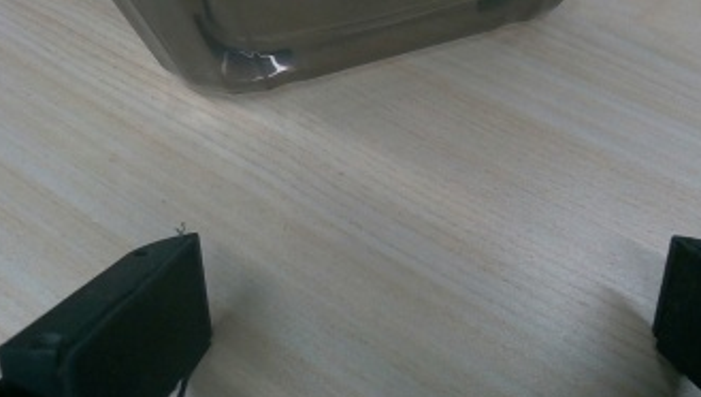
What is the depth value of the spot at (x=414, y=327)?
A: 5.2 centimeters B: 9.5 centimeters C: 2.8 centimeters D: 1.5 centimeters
B
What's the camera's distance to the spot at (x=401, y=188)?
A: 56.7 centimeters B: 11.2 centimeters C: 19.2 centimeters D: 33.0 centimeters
B
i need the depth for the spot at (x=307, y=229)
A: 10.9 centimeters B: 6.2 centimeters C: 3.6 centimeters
A
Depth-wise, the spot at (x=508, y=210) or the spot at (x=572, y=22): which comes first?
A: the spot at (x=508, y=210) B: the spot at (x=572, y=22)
A
